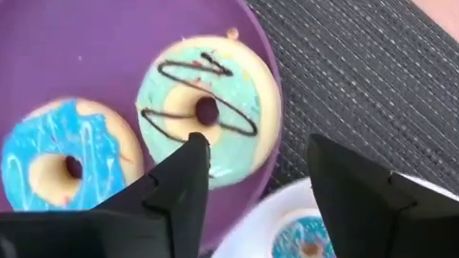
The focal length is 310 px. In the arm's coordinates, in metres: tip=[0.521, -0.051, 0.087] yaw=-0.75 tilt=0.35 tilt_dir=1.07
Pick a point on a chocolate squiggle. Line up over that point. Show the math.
Chocolate squiggle: pixel (236, 109)
Where the gripper would land: (259, 131)
Error right in the image ≈ -0.010 m
Error up in the image ≈ 0.011 m
Image right, in the arm's axes = (cos(yaw), sin(yaw)) = (cos(-0.75), sin(-0.75)) = (0.732, -0.682)
Image up, in the arm's axes = (-sin(yaw), cos(yaw)) = (0.682, 0.732)
Move = error right × image right + error up × image up = -0.010 × (0.732, -0.682) + 0.011 × (0.682, 0.732) = (0.000, 0.015) m
Goal = tip + move = (0.521, -0.051) + (0.000, 0.015) = (0.521, -0.036) m
Distance to move = √(0.000² + 0.015²) = 0.015 m
Lined up to begin with (within 0.02 m)? 0.015 < 0.02, so yes
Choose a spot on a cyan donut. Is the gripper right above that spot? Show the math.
Cyan donut: pixel (67, 168)
Where the gripper would land: (259, 131)
Error right in the image ≈ -0.115 m
Error up in the image ≈ -0.026 m
Image right, in the arm's axes = (cos(yaw), sin(yaw)) = (cos(-0.75), sin(-0.75)) = (0.732, -0.682)
Image up, in the arm's axes = (-sin(yaw), cos(yaw)) = (0.682, 0.732)
Move = error right × image right + error up × image up = -0.115 × (0.732, -0.682) + (-0.026) × (0.682, 0.732) = (-0.102, 0.059) m
Goal = tip + move = (0.521, -0.051) + (-0.102, 0.059) = (0.419, 0.008) m
Distance to move = √((-0.102)² + 0.059²) = 0.118 m
Lined up (within 0.02 m)? 0.118 ≥ 0.02, so no
